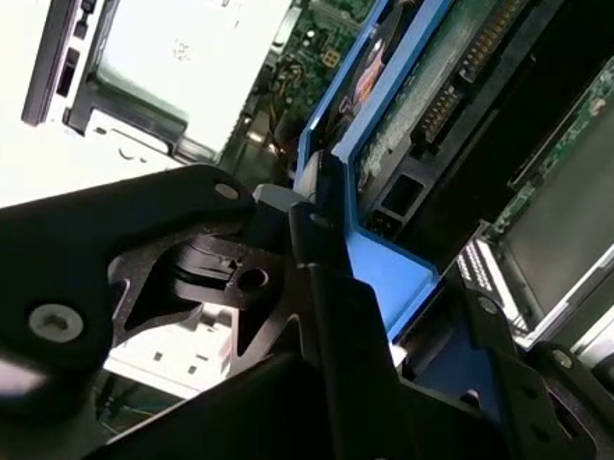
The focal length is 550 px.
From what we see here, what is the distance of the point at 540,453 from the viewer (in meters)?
0.082

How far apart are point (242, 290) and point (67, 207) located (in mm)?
38

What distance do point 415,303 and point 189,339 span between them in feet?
1.525

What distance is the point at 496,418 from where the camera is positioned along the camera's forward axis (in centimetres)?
8.9

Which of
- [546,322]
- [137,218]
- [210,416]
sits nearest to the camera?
[210,416]

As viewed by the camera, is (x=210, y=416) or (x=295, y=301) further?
(x=295, y=301)

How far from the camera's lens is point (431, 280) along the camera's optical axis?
13.6 centimetres

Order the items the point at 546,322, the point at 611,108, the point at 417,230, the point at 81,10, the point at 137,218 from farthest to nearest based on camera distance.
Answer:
1. the point at 611,108
2. the point at 546,322
3. the point at 81,10
4. the point at 417,230
5. the point at 137,218

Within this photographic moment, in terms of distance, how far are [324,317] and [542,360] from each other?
59mm

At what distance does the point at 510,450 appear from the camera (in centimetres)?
8.1

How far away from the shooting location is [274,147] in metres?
0.426

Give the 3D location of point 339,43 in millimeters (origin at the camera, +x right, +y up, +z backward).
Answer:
(25, 139, -418)

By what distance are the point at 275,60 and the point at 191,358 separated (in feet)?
1.078

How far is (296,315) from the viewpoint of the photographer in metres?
0.094

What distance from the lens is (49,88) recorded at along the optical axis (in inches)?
11.53

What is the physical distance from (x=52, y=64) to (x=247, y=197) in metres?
0.222

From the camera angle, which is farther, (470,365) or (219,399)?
(470,365)

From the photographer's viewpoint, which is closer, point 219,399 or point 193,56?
point 219,399

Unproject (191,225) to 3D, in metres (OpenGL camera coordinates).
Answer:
(-0.020, 0.001, -0.099)

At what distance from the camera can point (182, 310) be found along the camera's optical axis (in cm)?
11.3

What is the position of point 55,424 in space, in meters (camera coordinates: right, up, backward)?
(-0.031, -0.024, -0.069)

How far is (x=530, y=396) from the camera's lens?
9.4cm

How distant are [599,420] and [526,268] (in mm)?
347
